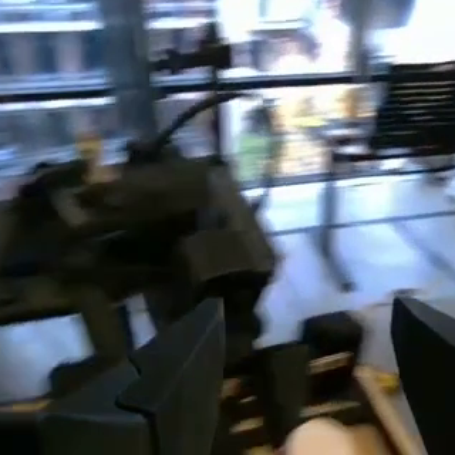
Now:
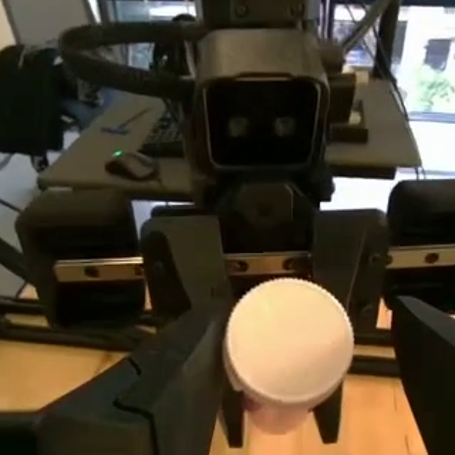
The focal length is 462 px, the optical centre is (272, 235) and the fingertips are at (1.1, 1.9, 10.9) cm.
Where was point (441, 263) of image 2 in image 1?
[336, 366]
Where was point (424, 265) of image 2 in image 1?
[327, 368]
